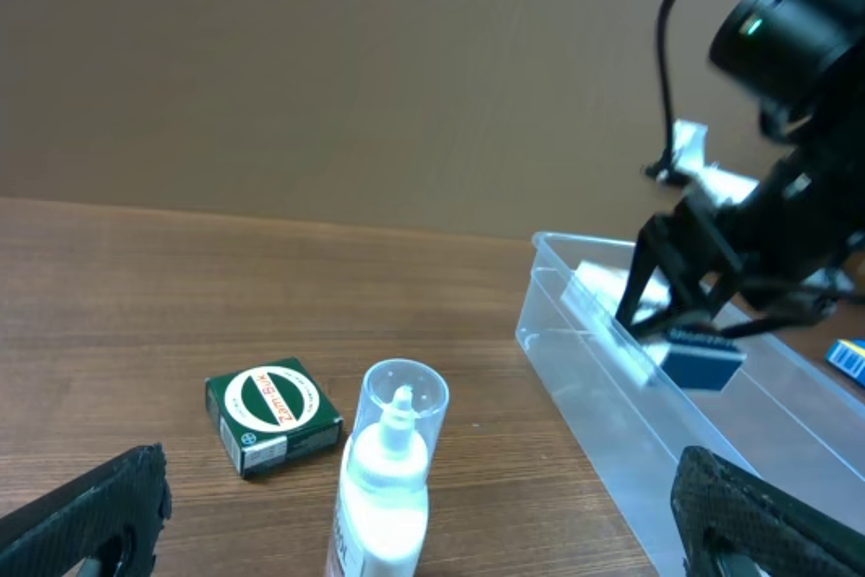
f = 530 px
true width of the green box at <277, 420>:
6 centimetres
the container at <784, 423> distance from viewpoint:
36 centimetres
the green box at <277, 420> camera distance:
31 centimetres
